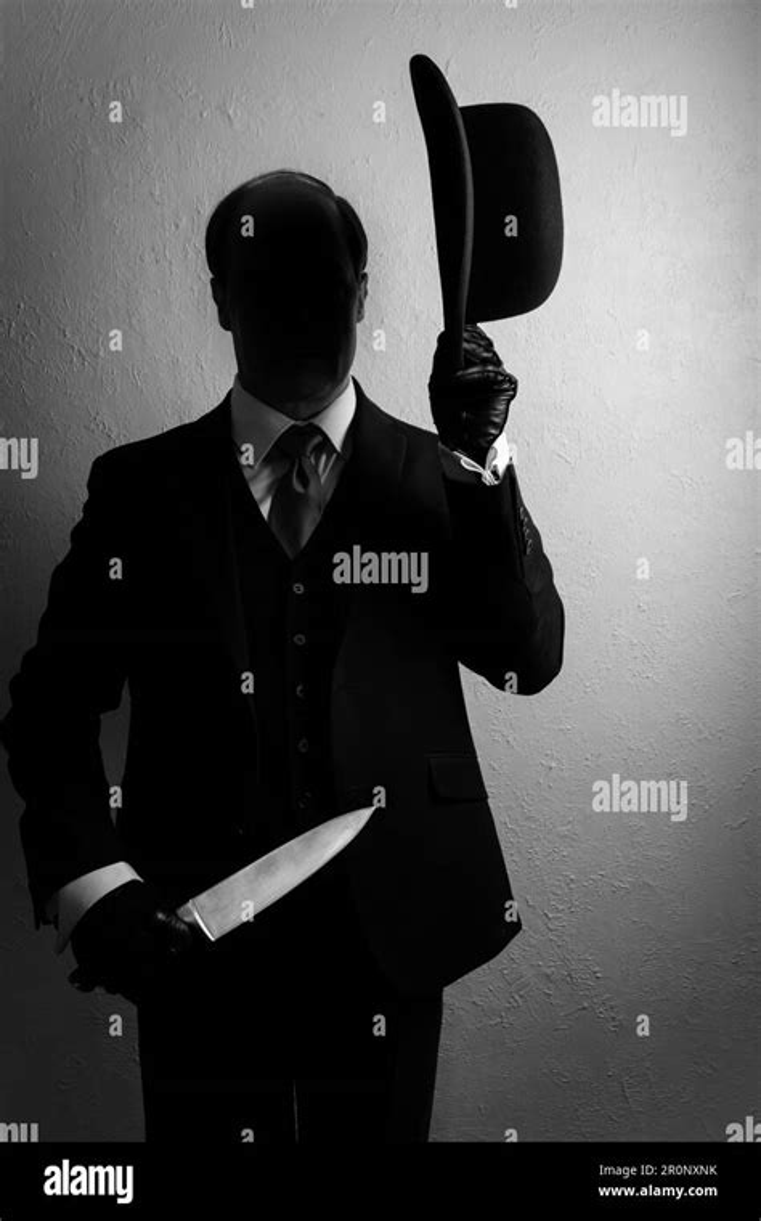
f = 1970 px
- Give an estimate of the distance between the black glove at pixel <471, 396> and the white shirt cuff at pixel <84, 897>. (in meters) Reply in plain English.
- The distance is about 0.61 metres.
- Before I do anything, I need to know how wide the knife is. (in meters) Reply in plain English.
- It measures about 0.04 metres.
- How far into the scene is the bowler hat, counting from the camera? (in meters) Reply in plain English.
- It's about 1.94 metres away.
